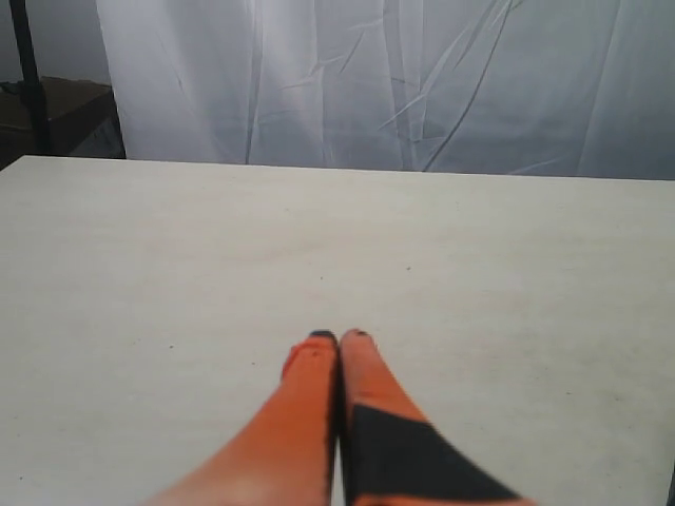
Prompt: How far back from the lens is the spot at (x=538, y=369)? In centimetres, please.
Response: About 39.4 cm.

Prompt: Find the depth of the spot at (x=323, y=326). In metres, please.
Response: The depth is 0.426 m.

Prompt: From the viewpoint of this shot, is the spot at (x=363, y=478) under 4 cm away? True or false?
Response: False

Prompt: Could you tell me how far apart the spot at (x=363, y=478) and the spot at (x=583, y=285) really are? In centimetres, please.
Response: About 48.4 cm apart.

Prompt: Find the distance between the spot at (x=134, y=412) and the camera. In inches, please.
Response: 13.5 in, roughly.

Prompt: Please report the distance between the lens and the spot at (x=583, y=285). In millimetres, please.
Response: Somewhere near 493 mm.

